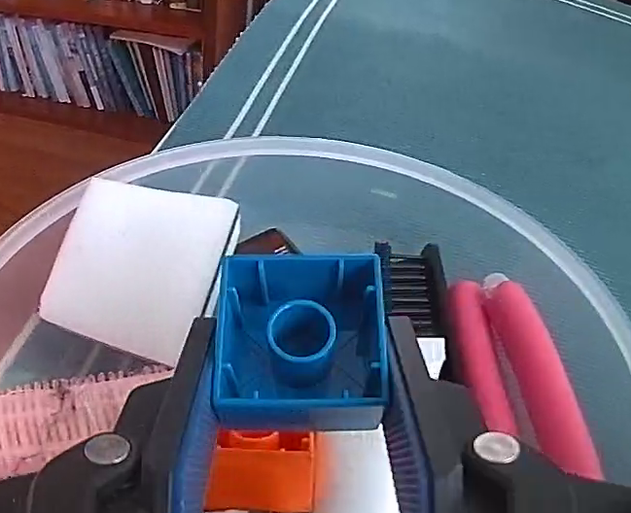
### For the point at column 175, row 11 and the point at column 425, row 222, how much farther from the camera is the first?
0.943 meters more distance.

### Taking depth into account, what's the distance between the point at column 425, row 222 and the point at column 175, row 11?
It comes to 1.121 meters.

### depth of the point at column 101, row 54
1.272 meters, roughly.

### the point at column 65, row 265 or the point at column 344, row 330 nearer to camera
The point at column 344, row 330 is nearer.

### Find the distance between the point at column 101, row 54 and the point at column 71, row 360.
It comes to 1.265 meters.

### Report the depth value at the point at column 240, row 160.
0.214 meters, roughly.

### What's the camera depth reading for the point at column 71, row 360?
I'd say 0.189 meters.

